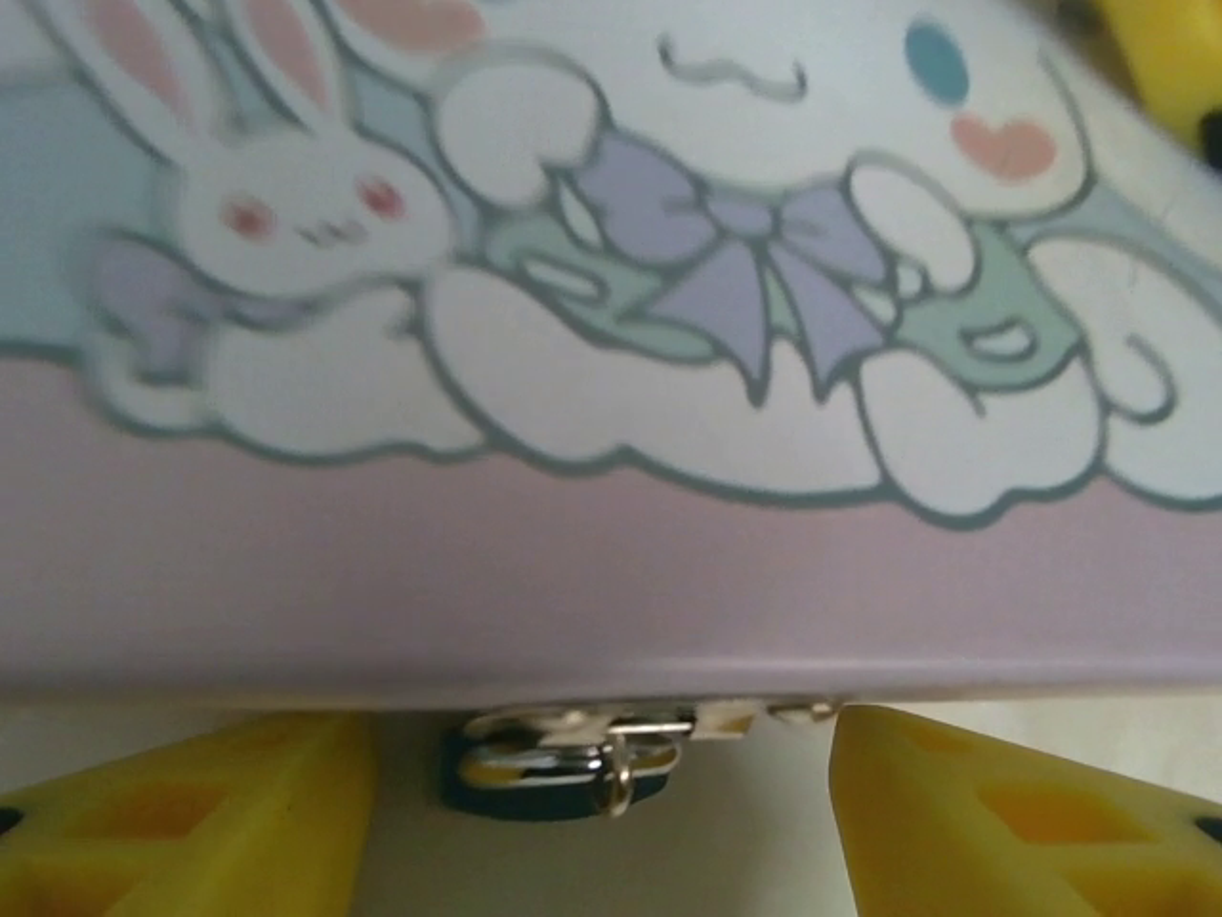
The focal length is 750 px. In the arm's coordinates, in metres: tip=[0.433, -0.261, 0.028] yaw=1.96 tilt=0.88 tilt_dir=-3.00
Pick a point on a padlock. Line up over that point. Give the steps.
Padlock: at (562, 768)
Going straight down, the gripper lands at: (604, 739)
Offset right in the image ≈ -0.007 m
Offset up in the image ≈ -0.004 m
Image right, in the arm's axes = (cos(yaw), sin(yaw)) = (cos(1.96), sin(1.96)) = (-0.379, 0.925)
Image up, in the arm's axes = (-sin(yaw), cos(yaw)) = (-0.925, -0.379)
Move = offset right × image right + offset up × image up = -0.007 × (-0.379, 0.925) + (-0.004) × (-0.925, -0.379) = (0.006, -0.005) m
New position = tip + move = (0.433, -0.261) + (0.006, -0.005) = (0.439, -0.266) m
Length of the move = √(0.006² + (-0.005)²) = 0.008 m
Lined up before moving (within 0.02 m)? 0.008 < 0.02, so yes
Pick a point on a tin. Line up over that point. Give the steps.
Tin: at (611, 575)
Going straight down, the gripper lands at: (604, 739)
Offset right in the image ≈ -0.014 m
Offset up in the image ≈ 0.009 m
Image right, in the arm's axes = (cos(yaw), sin(yaw)) = (cos(1.96), sin(1.96)) = (-0.379, 0.925)
Image up, in the arm's axes = (-sin(yaw), cos(yaw)) = (-0.925, -0.379)
Move = offset right × image right + offset up × image up = -0.014 × (-0.379, 0.925) + 0.009 × (-0.925, -0.379) = (-0.003, -0.016) m
New position = tip + move = (0.433, -0.261) + (-0.003, -0.016) = (0.430, -0.277) m
Length of the move = √((-0.003)² + (-0.016)²) = 0.016 m
Lined up before moving (within 0.02 m)? 0.016 < 0.02, so yes
